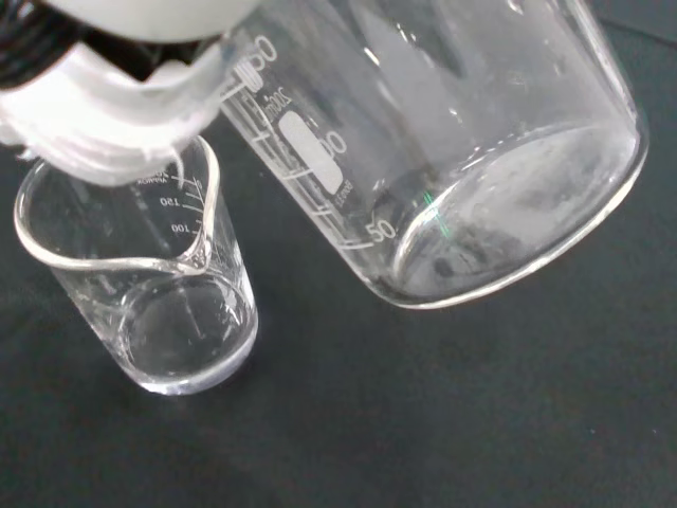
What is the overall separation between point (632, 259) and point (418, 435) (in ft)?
0.447

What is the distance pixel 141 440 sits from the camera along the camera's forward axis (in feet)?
0.864

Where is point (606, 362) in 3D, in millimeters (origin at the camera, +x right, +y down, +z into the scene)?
(113, 46, 277)

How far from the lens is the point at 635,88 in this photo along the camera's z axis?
379 millimetres

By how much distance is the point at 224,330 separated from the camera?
26.7cm

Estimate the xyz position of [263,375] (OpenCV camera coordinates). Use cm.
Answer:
(-3.3, 5.2, 27.9)

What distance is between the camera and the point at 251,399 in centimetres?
27.3

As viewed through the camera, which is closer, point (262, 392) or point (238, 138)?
point (262, 392)

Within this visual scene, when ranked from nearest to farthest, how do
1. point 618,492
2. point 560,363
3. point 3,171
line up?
point 618,492 < point 560,363 < point 3,171

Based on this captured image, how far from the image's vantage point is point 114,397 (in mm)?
275

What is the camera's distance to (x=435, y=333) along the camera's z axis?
0.288m

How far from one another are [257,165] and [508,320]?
15.8cm

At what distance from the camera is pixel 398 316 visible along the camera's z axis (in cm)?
29.4

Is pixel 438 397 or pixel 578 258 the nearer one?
pixel 438 397

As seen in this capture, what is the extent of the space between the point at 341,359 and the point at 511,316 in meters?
0.079

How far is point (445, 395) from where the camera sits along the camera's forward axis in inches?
10.64

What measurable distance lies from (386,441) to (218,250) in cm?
10.2

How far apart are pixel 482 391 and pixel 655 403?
2.70 inches

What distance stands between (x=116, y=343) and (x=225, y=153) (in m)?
0.148

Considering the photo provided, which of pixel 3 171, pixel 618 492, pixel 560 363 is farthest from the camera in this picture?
pixel 3 171

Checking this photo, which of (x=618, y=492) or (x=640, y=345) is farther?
(x=640, y=345)

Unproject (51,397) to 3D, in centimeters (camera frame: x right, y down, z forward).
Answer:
(-12.3, 6.0, 27.6)

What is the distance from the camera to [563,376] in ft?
0.897
